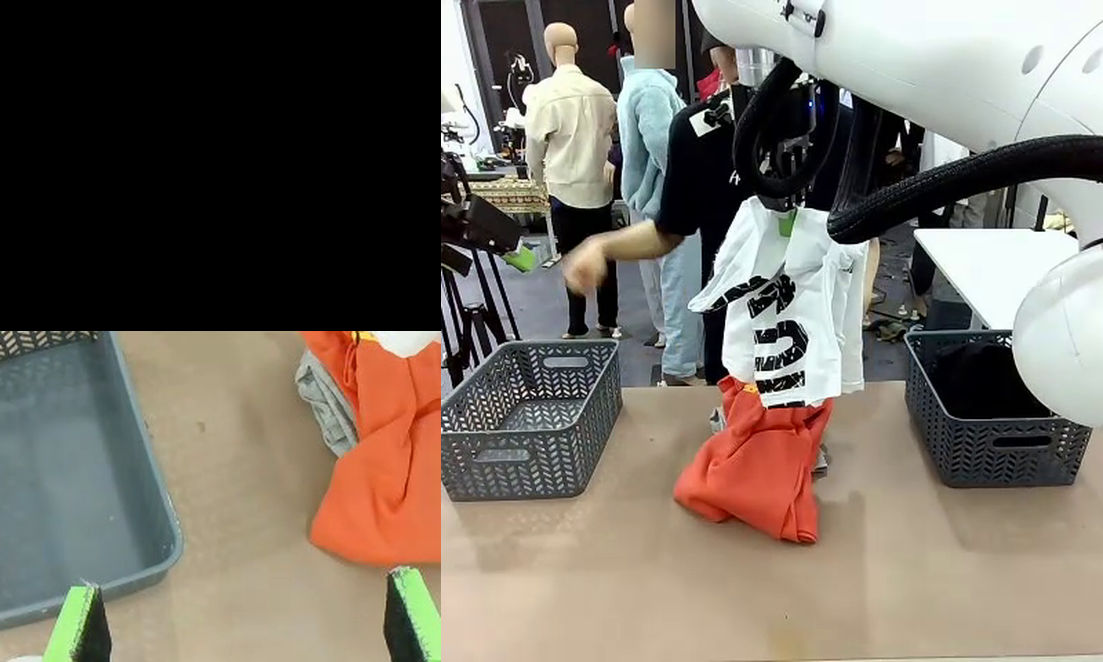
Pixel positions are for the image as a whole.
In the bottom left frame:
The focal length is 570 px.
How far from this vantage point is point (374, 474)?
1.681 feet

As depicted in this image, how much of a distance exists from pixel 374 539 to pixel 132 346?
332 mm

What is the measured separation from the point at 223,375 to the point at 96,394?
140mm

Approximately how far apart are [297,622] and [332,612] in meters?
0.036

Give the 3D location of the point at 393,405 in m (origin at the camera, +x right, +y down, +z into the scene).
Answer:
(0.165, -0.085, 0.520)

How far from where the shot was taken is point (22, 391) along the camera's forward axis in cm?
57.8

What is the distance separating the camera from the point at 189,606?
1.751 ft

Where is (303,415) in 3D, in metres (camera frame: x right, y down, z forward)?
(0.090, -0.087, 0.603)

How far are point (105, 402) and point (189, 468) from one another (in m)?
0.112

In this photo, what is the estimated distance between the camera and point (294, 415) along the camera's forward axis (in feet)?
1.974

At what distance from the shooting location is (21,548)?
53.2 centimetres

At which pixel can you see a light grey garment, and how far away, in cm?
(322, 396), 57.0 cm

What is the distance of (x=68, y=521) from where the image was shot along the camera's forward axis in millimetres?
545

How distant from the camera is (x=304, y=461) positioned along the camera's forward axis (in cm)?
58.6

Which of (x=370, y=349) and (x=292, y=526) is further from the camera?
(x=292, y=526)

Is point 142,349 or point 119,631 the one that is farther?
point 142,349

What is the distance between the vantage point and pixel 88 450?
568 mm

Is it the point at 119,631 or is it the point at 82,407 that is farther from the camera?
the point at 82,407
